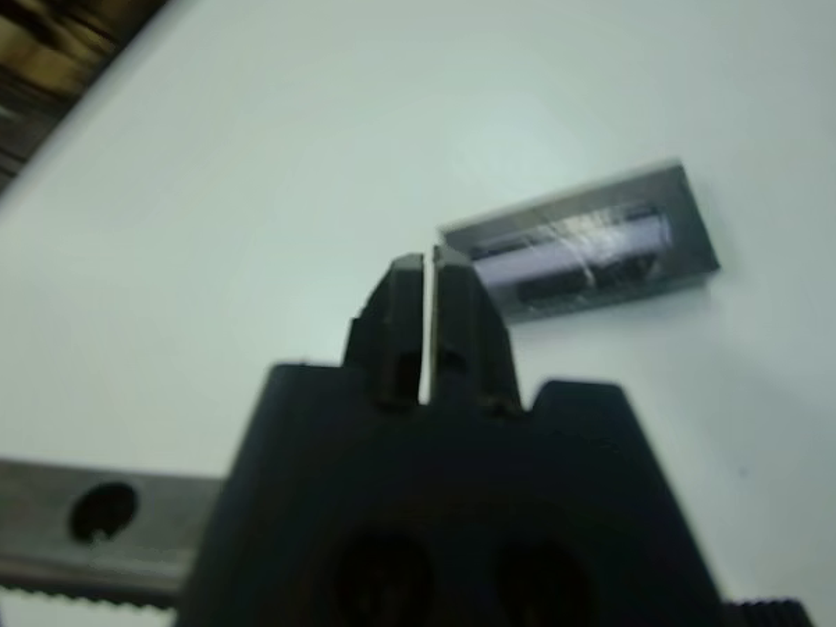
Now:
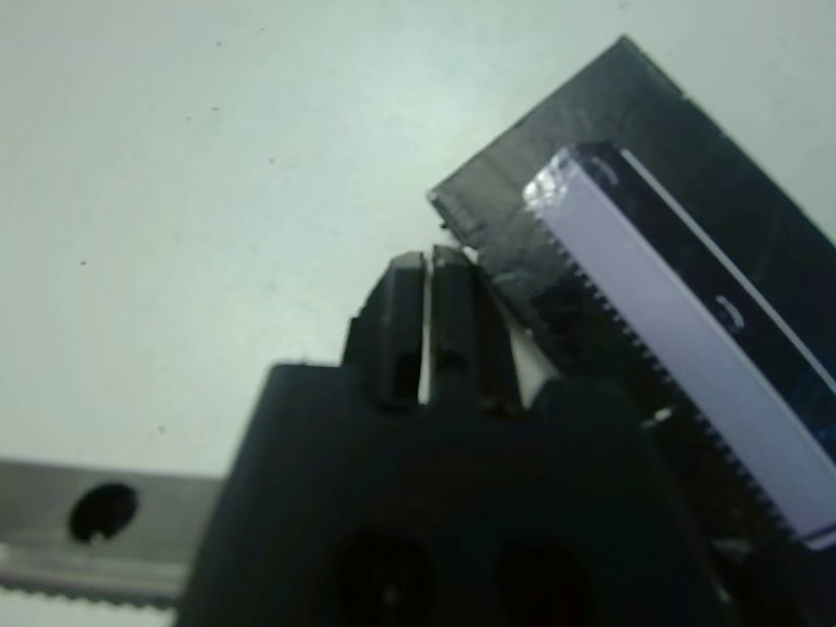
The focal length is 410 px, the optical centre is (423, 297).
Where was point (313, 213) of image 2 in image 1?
[484, 125]
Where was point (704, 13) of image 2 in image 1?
[695, 34]
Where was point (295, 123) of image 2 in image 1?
[481, 86]
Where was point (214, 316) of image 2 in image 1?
[423, 174]
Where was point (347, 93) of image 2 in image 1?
[509, 72]
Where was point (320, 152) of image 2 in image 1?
[492, 98]
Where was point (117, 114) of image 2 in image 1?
[384, 84]
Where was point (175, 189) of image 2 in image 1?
[411, 118]
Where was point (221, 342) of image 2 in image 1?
[425, 186]
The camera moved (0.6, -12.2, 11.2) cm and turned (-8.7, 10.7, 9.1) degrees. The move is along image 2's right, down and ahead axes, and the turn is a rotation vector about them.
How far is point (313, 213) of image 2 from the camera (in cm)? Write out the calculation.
In image 1: (484, 125)
Lens distortion: small
Without the rotation = (484, 125) rotated by (8.7, -10.7, -9.1) degrees = (374, 45)
Disparity in y = 45 - 213 = -168 px
Pixels from centre = 45 - 297 = -252 px
Depth = (focal length * move down - pixels from centre * move ahead) / disparity = (410 * (-12.2) - (-252) * 11.2) / (-168) = (-5002 - (-2822.4)) / (-168) = -2179.6 / (-168) = 13.0 cm
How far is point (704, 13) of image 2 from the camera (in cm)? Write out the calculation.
In image 1: (695, 34)
Lens distortion: small
Without the rotation = (695, 34) rotated by (8.7, -10.7, -9.1) degrees = (572, -69)
Disparity in x = 572 - 704 = -132 px
Pixels from centre = 572 - 423 = 149 px
Depth = (focal length * move right - pixels from centre * move ahead) / disparity = (410 * 0.6 - 149 * 11.2) / (-132) = (246 - 1668.8) / (-132) = -1422.8 / (-132) = 10.8 cm
